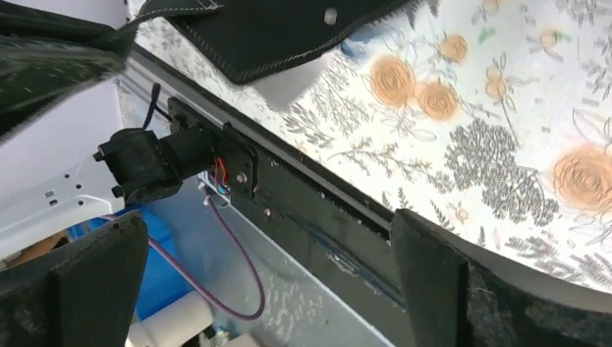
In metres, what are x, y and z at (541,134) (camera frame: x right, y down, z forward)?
(0.146, -0.025, 0.276)

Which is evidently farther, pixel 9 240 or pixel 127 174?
pixel 127 174

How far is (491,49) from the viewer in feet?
0.908

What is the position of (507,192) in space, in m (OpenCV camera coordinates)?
(0.139, 0.013, 0.306)

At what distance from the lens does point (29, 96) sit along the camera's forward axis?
16.9 centimetres

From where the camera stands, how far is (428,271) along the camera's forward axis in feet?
0.390

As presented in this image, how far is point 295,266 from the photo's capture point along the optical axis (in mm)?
541

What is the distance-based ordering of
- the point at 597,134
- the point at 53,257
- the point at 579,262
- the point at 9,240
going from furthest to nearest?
1. the point at 9,240
2. the point at 579,262
3. the point at 597,134
4. the point at 53,257

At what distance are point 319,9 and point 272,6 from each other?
0.087 feet

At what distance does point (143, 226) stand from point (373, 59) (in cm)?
25.4

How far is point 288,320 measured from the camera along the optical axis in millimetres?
611

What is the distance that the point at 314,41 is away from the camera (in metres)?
0.206

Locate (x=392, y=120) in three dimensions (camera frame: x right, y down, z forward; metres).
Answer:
(0.070, -0.043, 0.353)

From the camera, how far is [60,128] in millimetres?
728

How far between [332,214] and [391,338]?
0.142m

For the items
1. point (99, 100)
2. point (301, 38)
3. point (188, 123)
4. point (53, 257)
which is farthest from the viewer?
point (99, 100)

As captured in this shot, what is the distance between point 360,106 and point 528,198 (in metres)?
0.146

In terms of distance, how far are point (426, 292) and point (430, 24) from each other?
0.230m

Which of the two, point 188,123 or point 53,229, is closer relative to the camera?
point 53,229

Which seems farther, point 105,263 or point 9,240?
point 9,240

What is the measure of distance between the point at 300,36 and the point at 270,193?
32.9 cm

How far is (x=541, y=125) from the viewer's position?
0.898ft

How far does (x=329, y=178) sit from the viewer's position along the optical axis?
17.17 inches
